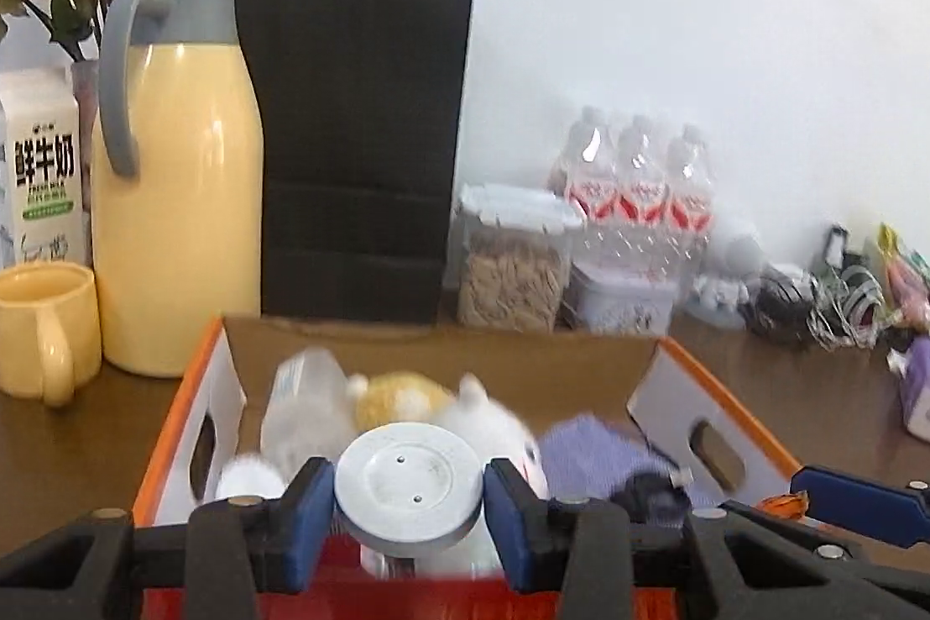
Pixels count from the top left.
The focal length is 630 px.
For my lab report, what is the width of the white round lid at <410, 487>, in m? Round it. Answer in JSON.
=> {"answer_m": 0.03}
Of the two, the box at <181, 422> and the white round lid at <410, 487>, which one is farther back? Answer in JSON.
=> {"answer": "box"}
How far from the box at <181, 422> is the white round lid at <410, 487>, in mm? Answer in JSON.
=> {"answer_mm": 196}
